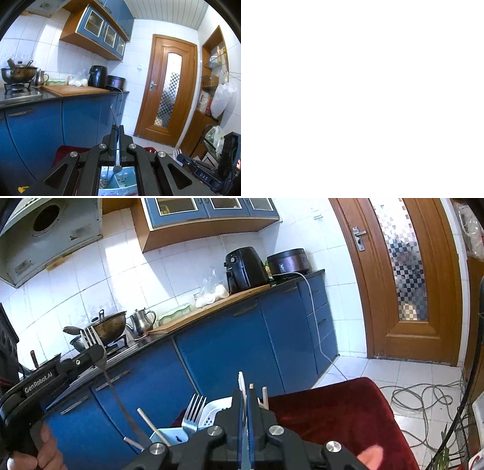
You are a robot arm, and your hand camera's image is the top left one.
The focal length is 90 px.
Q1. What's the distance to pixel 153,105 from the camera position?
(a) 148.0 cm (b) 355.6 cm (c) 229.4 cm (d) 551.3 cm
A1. (a) 148.0 cm

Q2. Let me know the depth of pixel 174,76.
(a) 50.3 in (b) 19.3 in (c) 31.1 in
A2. (a) 50.3 in

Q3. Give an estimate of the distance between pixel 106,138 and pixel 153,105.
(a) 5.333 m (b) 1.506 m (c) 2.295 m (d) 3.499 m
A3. (b) 1.506 m

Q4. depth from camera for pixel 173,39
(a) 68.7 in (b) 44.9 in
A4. (b) 44.9 in

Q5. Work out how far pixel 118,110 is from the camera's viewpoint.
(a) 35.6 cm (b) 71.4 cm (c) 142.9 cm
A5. (c) 142.9 cm

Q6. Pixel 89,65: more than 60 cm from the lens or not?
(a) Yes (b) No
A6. (a) Yes

